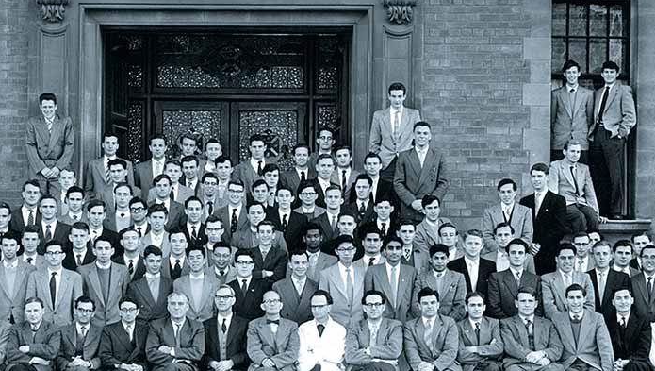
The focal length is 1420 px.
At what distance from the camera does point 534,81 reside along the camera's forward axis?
16614 millimetres

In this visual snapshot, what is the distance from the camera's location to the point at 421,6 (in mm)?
16510

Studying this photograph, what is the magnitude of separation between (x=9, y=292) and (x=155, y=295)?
55.2 inches

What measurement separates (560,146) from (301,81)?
133 inches

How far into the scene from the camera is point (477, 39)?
16.6m

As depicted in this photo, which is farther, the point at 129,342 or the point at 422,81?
the point at 422,81

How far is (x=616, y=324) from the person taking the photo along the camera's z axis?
530 inches

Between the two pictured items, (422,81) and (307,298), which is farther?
(422,81)

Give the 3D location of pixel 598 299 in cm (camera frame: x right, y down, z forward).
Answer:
(258, 108, 1374)

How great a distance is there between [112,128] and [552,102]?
207 inches

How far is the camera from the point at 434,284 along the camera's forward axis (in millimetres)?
13588

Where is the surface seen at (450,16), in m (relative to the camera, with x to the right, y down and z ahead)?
(1.43, -1.96, 16.55)

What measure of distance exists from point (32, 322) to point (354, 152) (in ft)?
16.4

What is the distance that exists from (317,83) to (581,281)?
5.25 metres

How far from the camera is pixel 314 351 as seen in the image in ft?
42.2

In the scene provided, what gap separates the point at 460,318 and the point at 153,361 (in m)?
2.91

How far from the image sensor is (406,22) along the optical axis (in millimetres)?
16411

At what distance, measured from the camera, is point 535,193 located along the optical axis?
1488 cm

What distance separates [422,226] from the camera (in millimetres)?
14552

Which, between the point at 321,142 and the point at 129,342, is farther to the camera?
the point at 321,142

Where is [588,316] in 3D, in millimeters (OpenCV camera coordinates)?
(2390, 1199, 13258)
